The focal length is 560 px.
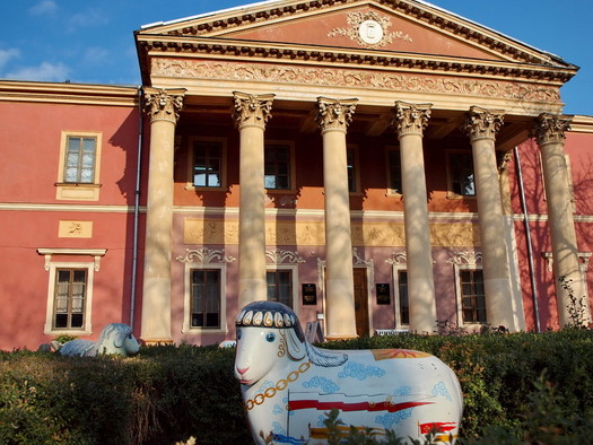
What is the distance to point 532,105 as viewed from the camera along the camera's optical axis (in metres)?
20.4

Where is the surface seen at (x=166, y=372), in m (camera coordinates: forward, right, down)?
(7.01, -1.60, 1.85)

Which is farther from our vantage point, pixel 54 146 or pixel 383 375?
pixel 54 146

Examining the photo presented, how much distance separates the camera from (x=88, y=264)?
774 inches

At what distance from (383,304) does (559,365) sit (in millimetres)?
13914

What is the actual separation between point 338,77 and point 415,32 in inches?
147

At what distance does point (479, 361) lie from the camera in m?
7.23

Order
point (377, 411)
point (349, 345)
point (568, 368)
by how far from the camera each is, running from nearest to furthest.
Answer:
point (377, 411) → point (568, 368) → point (349, 345)

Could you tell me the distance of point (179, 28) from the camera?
1809cm

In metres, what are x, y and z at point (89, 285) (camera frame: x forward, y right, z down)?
(19.50, -7.09, 2.15)

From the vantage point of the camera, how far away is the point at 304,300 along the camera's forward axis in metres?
20.6

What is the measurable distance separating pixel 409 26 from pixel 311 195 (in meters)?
7.13

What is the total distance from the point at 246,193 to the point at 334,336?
199 inches

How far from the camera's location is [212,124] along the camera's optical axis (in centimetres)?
2139

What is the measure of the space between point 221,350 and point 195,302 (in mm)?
11310

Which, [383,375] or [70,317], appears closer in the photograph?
[383,375]

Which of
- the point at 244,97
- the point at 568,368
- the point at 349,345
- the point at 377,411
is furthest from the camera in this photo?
the point at 244,97

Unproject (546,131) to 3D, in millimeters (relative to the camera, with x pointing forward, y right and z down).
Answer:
(20313, 9063, -3301)

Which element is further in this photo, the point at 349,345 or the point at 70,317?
the point at 70,317

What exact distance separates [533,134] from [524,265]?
217 inches

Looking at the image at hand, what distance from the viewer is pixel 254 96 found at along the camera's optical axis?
18.0 meters

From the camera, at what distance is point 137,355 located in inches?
359

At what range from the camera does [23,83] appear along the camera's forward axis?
2034cm
